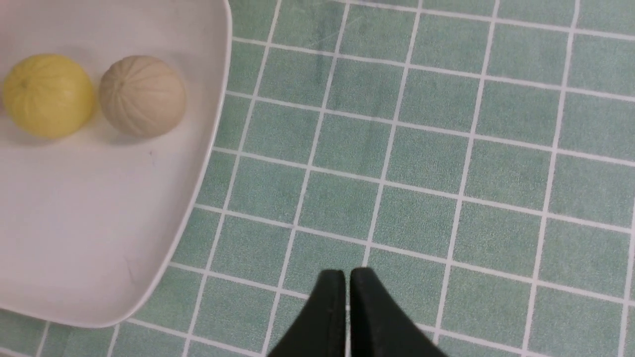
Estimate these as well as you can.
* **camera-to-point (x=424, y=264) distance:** 273 mm.
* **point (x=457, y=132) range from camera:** 287 mm.
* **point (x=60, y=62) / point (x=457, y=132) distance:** 258 mm.
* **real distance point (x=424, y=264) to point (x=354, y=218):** 51 mm.
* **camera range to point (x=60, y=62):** 290 mm.
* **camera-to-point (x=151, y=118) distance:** 275 mm.
